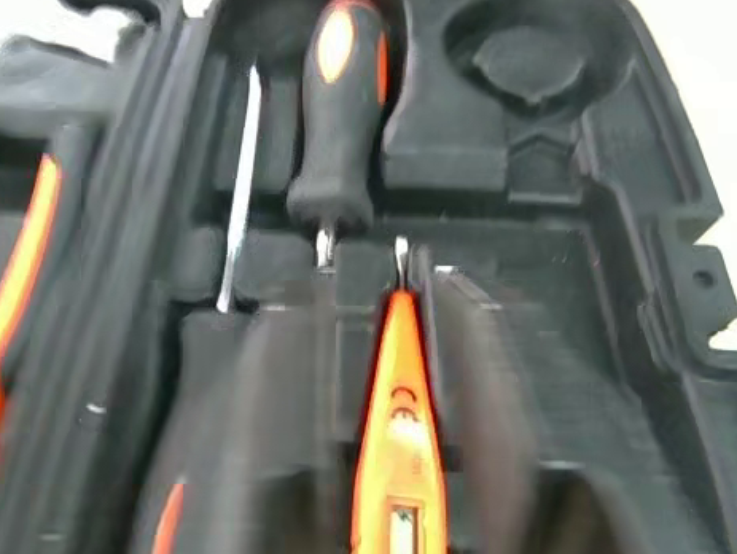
Range to pixel x=179, y=376?
[A] 5 in [B] 4 in

[A]

How far away does the all-orange screwdriver located at x=392, y=462 sit from the point where this was shot?
[A] 2 in [B] 5 in

[B]

What distance separates pixel x=116, y=433 from the camera?
[A] 14 in [B] 8 in [C] 3 in [D] 5 in

[D]

What's the depth of pixel x=191, y=245 in this frame?
[A] 9 in [B] 6 in

[B]

Report the depth value at pixel x=495, y=241.
[A] 7 in [B] 13 in

[A]

